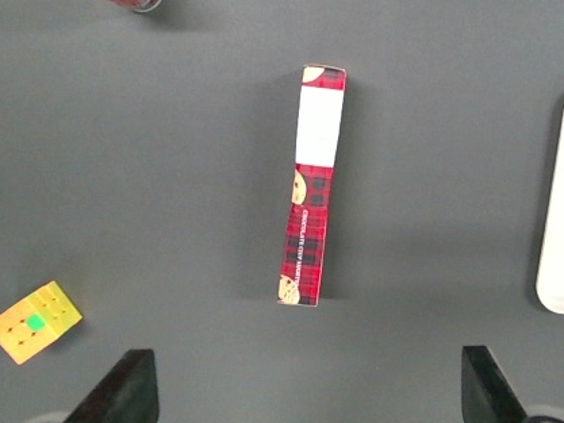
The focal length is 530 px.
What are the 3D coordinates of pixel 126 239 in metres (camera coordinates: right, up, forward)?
(-0.172, -0.031, 0.612)

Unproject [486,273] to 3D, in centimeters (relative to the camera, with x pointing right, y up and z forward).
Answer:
(23.4, -7.1, 58.2)

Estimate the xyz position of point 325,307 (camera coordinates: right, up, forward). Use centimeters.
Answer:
(5.1, -11.0, 61.1)

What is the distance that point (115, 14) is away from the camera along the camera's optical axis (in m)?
0.552

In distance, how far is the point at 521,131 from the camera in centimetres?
53.6

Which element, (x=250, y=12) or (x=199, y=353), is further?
(x=199, y=353)

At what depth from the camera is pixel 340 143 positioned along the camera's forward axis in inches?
22.12

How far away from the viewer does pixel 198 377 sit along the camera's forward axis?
0.647 meters

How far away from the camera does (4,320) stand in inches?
23.42

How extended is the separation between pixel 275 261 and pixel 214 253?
0.069m

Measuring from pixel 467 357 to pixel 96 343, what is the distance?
0.585 metres

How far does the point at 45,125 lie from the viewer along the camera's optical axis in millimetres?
587

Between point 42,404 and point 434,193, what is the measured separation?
526 millimetres

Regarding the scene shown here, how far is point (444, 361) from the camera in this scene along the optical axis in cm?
61.4

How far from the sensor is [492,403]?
0.114 m

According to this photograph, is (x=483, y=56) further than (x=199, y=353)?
No

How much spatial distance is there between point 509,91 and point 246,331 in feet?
1.310

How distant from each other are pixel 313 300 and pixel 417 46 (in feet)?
0.937

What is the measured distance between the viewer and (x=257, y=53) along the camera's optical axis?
21.49 inches

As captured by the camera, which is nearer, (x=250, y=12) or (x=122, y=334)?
(x=250, y=12)

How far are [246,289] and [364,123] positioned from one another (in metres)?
0.231
